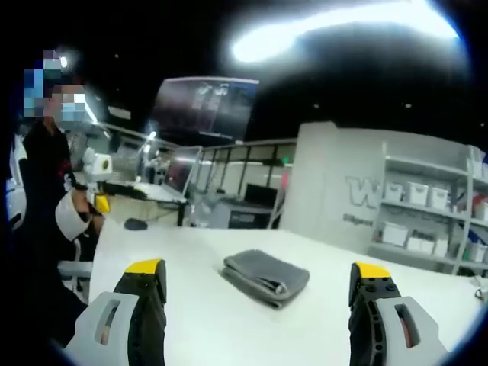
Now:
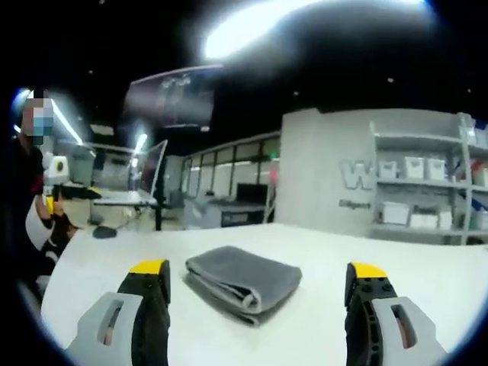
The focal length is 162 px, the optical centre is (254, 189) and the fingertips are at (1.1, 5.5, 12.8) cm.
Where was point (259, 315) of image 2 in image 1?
[282, 301]
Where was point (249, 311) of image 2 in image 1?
[277, 297]
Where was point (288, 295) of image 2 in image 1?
[299, 291]
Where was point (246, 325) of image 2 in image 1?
[272, 308]
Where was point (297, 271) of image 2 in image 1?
[307, 273]
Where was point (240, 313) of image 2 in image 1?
[269, 299]
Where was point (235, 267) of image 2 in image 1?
[261, 265]
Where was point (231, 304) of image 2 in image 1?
[263, 292]
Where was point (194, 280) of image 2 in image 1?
[231, 274]
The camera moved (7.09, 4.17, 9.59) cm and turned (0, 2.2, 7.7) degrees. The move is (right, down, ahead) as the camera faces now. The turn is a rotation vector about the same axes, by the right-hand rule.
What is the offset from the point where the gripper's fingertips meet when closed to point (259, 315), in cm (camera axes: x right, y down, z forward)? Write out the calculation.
In image 1: (282, 301)
Lens distortion: too large to triangulate
Depth ≈ 20.2 cm
Right of the camera ≈ 0.9 cm
Down from the camera ≈ 20.2 cm
From the fingertips = (right, down, depth) - fingertips = (0.9, 20.2, 20.2) - (1.1, 5.5, 12.8) = (-0.2, 14.7, 7.4) cm
Between the fingers? no
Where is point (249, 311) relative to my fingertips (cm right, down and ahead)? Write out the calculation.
In image 1: (277, 297)
Lens distortion: too large to triangulate
Depth ≈ 17.8 cm
Right of the camera ≈ -0.6 cm
Down from the camera ≈ 16.9 cm
From the fingertips = (right, down, depth) - fingertips = (-0.6, 16.9, 17.8) - (1.1, 5.5, 12.8) = (-1.7, 11.4, 5.0) cm
Between the fingers? no
